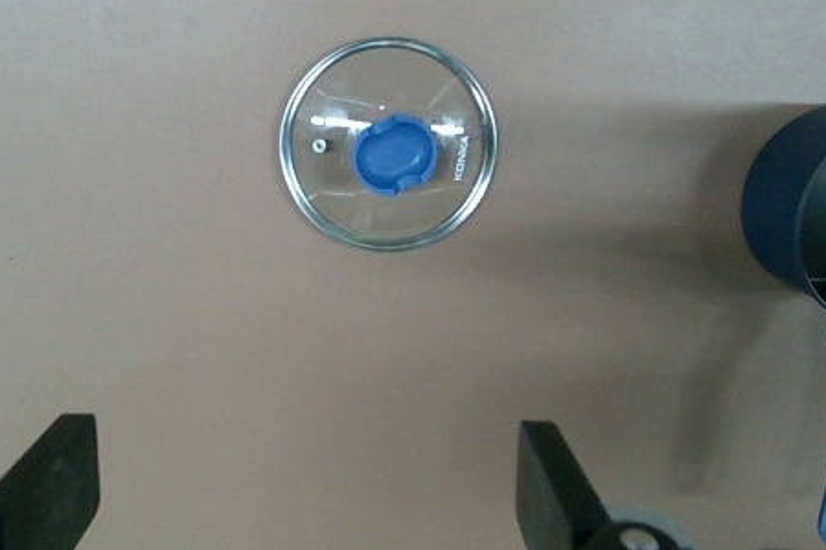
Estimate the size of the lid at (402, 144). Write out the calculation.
Actual span ≈ 17.3 cm
Edge pixels: (280, 144), (495, 144)
Apparent span = 495 − 280 = 215 px
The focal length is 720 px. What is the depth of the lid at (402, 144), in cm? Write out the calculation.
Depth = focal length × actual span ÷ apparent span = 720 × 17.3 ÷ 215 = 57.9 cm
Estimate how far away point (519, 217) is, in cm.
59.1
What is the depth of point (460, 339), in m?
0.61
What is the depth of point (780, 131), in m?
0.58
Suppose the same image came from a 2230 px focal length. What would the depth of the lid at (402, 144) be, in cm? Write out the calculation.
Depth = focal length × actual span ÷ apparent span = 2230 × 17.3 ÷ 215 = 179.4 cm
